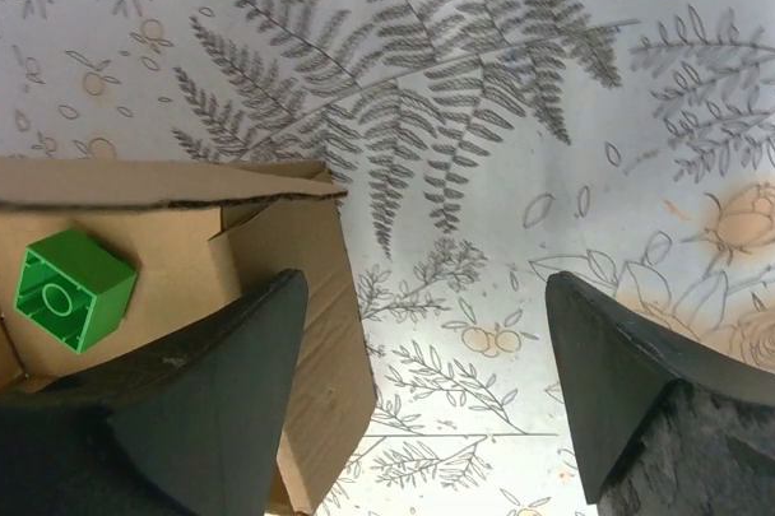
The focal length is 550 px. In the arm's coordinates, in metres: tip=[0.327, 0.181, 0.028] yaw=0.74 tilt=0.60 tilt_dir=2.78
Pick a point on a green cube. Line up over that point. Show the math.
Green cube: pixel (75, 283)
Going straight down, the gripper lands at: (450, 247)
Gap right in the picture ≈ -0.129 m
Gap up in the picture ≈ -0.018 m
Picture right, in the arm's axes = (cos(yaw), sin(yaw)) = (cos(0.74), sin(0.74)) = (0.738, 0.674)
Picture up, in the arm's axes = (-sin(yaw), cos(yaw)) = (-0.674, 0.738)
Move = gap right × picture right + gap up × picture up = -0.129 × (0.738, 0.674) + (-0.018) × (-0.674, 0.738) = (-0.083, -0.100) m
Goal = tip + move = (0.327, 0.181) + (-0.083, -0.100) = (0.244, 0.081) m
Length of the move = √((-0.083)² + (-0.100)²) = 0.130 m
Already lined up (within 0.02 m)? 0.130 ≥ 0.02, so no
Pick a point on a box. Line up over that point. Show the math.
Box: pixel (214, 226)
Going straight down, the gripper lands at: (450, 247)
Gap right in the picture ≈ -0.046 m
Gap up in the picture ≈ 0.021 m
Picture right, in the arm's axes = (cos(yaw), sin(yaw)) = (cos(0.74), sin(0.74)) = (0.738, 0.674)
Picture up, in the arm's axes = (-sin(yaw), cos(yaw)) = (-0.674, 0.738)
Move = gap right × picture right + gap up × picture up = -0.046 × (0.738, 0.674) + 0.021 × (-0.674, 0.738) = (-0.048, -0.016) m
Goal = tip + move = (0.327, 0.181) + (-0.048, -0.016) = (0.279, 0.165) m
Length of the move = √((-0.048)² + (-0.016)²) = 0.051 m
Already lined up (within 0.02 m)? 0.051 ≥ 0.02, so no
